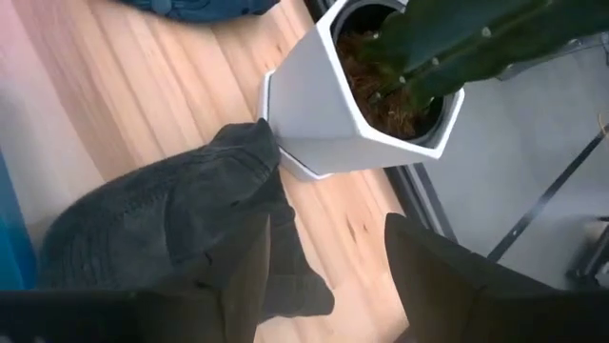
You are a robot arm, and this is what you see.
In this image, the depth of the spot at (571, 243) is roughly 221.2 cm.
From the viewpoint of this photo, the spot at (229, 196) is 24.1 cm away.
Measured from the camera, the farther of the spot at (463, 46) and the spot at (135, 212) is the spot at (135, 212).
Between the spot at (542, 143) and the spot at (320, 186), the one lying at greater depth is the spot at (542, 143).
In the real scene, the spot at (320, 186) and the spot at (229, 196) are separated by 12.8 cm, point to point.
